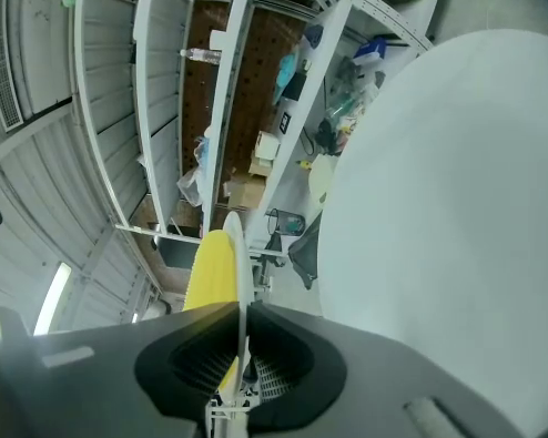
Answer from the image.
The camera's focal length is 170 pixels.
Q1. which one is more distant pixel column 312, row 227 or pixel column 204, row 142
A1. Pixel column 312, row 227

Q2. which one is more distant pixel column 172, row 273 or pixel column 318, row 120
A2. Pixel column 172, row 273

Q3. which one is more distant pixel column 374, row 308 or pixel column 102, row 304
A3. Pixel column 102, row 304

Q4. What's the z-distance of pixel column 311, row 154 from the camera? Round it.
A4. About 1.4 meters

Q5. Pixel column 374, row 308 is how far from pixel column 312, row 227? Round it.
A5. About 1.2 meters

